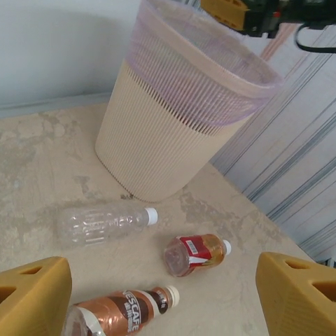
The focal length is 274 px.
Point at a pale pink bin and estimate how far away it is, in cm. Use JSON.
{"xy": [169, 119], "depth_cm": 41.6}
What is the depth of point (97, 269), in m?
0.406
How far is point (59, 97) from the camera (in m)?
0.738
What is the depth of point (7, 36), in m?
0.527
